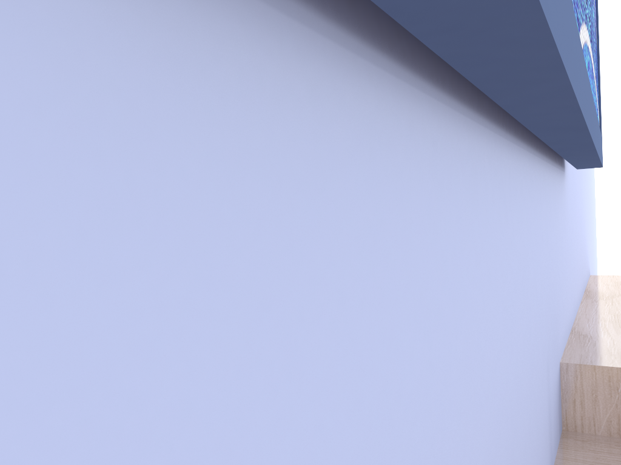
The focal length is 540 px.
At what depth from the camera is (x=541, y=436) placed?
2.35ft

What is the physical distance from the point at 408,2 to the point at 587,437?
3.15 feet

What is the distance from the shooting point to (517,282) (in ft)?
1.89

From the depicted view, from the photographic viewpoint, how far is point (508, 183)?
54cm

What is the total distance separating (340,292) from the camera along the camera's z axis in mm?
208

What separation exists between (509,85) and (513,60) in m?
0.06

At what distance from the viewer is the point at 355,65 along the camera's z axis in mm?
226

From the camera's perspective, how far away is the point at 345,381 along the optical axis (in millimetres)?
211

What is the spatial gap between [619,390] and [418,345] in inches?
31.7

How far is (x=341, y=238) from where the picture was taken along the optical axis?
0.21m

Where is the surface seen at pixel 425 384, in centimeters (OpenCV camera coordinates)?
(6, 8, 30)

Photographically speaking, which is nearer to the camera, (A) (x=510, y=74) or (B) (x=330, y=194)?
(B) (x=330, y=194)

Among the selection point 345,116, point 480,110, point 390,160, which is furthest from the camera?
point 480,110

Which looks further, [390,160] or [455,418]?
[455,418]

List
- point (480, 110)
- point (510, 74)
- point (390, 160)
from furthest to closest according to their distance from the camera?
point (480, 110) > point (510, 74) > point (390, 160)

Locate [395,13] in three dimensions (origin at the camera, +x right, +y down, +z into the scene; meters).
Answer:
(0.03, -0.08, 0.20)

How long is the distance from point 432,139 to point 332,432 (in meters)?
0.19

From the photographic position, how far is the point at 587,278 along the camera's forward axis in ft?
6.15

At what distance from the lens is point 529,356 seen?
2.08 feet

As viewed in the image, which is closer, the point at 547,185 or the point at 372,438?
the point at 372,438

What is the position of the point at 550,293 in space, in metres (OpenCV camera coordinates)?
(0.38, 0.10, 0.86)

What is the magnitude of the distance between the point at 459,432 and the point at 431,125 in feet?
0.66

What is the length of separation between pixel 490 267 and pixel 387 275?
0.78 feet
